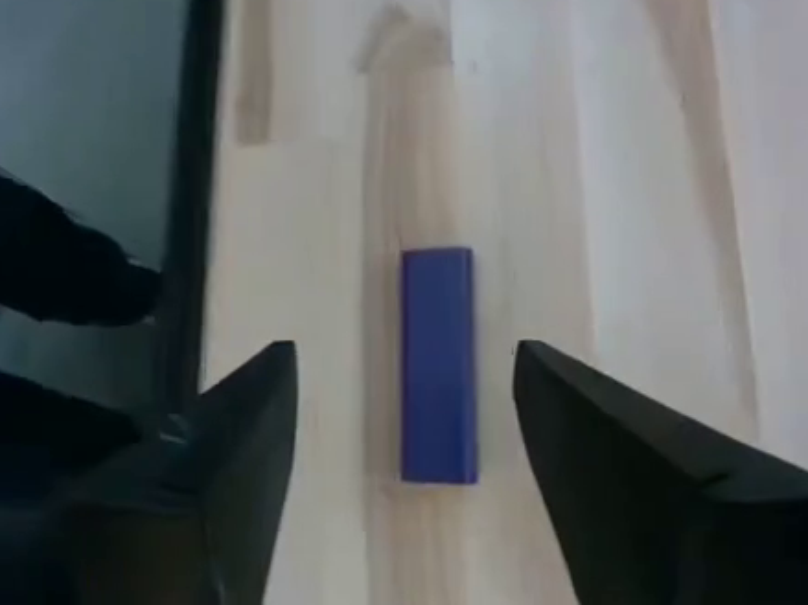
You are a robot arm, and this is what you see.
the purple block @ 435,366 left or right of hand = right
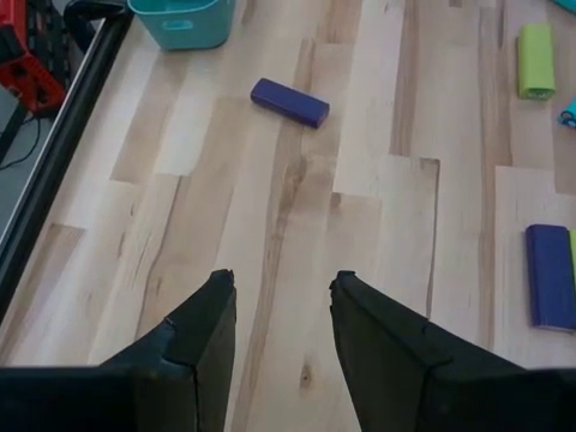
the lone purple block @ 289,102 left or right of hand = right
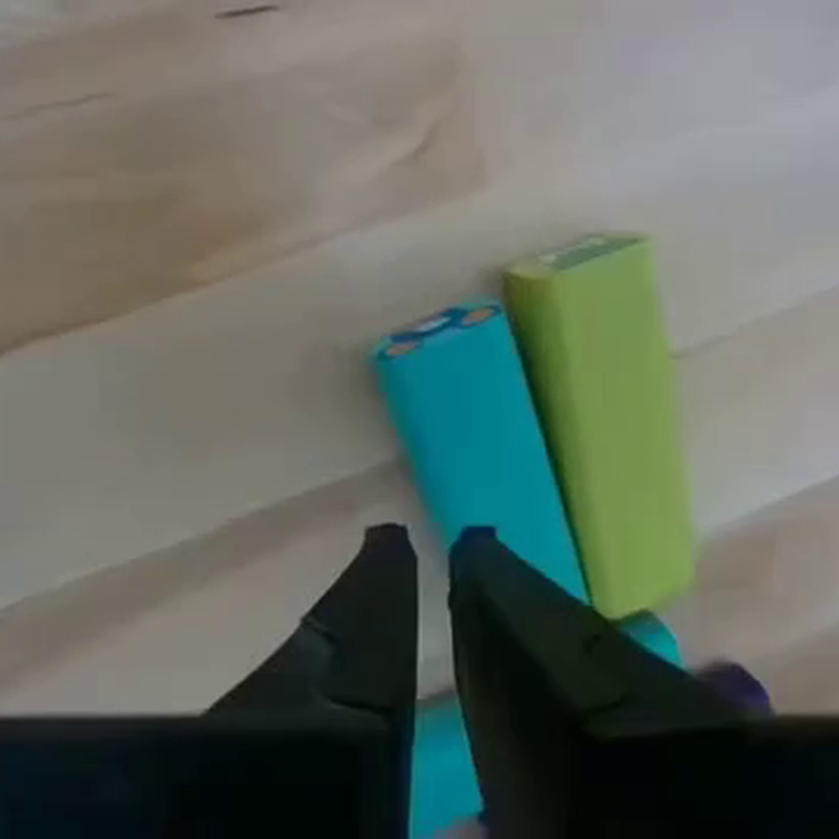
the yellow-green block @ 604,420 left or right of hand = right
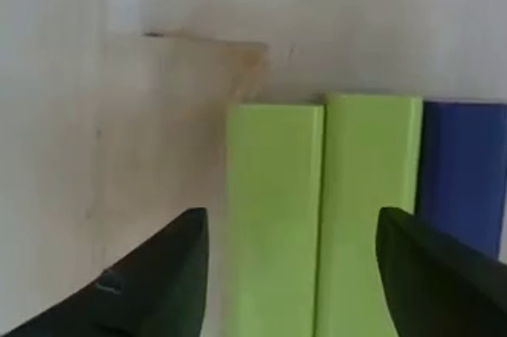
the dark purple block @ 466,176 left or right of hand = right
